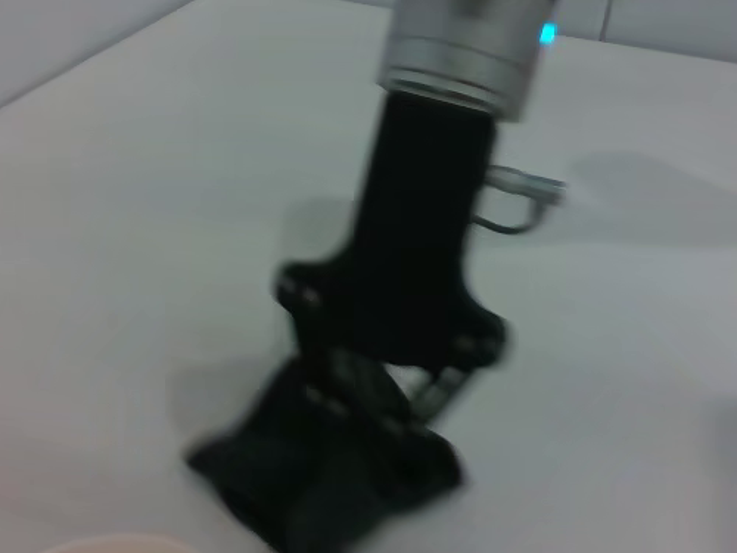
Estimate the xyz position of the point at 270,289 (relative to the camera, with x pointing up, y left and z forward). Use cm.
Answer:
(-0.7, 5.3, 48.5)

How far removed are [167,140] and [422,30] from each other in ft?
1.221

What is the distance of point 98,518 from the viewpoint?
1.147 feet

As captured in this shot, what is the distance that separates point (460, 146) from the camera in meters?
0.289

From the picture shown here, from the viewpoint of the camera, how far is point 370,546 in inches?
13.78

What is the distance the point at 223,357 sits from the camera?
0.436 m

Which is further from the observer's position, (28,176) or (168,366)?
(28,176)

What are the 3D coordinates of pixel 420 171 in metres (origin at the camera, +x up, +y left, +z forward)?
(0.034, -0.017, 0.294)

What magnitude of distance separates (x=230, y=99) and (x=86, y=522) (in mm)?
412

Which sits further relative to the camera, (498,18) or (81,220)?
(81,220)

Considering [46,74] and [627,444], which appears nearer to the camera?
[627,444]

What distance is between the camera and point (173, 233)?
52.4 cm

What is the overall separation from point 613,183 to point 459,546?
34.4 centimetres

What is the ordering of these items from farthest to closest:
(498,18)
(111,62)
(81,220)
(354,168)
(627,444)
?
(111,62), (354,168), (81,220), (627,444), (498,18)

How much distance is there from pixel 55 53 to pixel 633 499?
53.5cm

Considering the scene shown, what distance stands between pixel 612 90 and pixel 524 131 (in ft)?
0.412

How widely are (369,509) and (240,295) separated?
190 mm

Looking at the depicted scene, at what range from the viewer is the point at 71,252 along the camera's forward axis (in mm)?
499

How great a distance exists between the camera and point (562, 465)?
0.395 meters

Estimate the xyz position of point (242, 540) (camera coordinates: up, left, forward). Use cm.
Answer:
(-10.2, 4.9, 34.6)

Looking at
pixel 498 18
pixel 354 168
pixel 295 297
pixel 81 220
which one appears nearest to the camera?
pixel 498 18

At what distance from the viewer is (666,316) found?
0.496 metres

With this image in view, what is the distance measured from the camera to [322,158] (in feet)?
2.035
